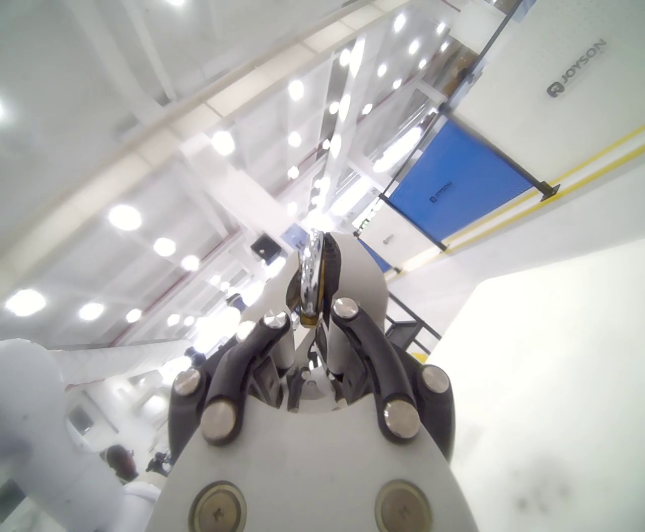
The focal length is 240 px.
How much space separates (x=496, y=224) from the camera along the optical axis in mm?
2359

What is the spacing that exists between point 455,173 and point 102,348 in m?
6.213

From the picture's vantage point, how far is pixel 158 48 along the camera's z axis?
7.623 feet

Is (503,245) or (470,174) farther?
(470,174)

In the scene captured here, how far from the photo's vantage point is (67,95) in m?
2.026

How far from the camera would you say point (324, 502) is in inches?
1.82

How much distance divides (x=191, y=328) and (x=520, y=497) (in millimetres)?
6802

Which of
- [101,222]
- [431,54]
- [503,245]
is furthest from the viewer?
[431,54]

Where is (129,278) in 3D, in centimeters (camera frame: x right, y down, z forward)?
(-325.1, 39.1, 403.4)

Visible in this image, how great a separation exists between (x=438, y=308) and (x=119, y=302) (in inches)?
200.33

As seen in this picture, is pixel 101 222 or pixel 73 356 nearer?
pixel 101 222

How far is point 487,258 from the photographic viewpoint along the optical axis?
2.098 meters

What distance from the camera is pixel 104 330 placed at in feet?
14.140

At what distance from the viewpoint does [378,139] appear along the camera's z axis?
5.825m

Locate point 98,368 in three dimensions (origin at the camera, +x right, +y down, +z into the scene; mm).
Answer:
(-3877, 1986, 4009)

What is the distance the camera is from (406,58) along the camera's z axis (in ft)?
15.597

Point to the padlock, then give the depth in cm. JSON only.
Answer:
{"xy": [311, 282], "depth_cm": 11.2}

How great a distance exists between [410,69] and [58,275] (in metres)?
7.166
